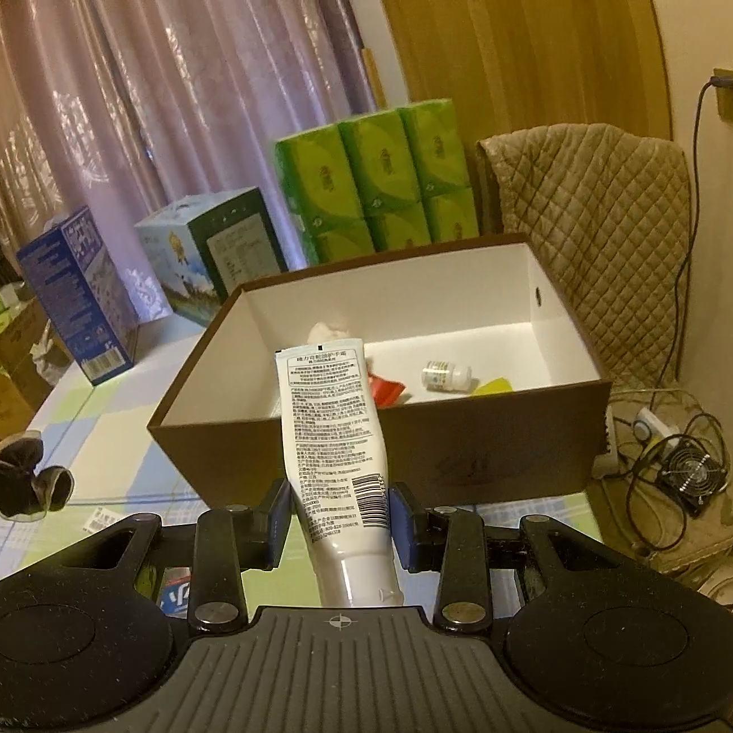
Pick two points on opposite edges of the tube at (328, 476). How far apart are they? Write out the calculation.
True size ≈ 3.4 cm
Opposite edges: (289, 481), (386, 470)
Size in the image = √((386 − 289)² + (481 − 470)²) = 98 px
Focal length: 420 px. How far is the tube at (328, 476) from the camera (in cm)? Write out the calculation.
Depth = focal length × true size ÷ size in the image = 420 × 3.4 ÷ 98 = 14.6 cm
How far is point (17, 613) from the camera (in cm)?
4.5
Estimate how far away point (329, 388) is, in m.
0.172
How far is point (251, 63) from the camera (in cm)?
108.3
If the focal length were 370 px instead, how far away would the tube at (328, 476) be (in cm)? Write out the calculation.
Depth = focal length × true size ÷ size in the image = 370 × 3.4 ÷ 98 = 12.8 cm
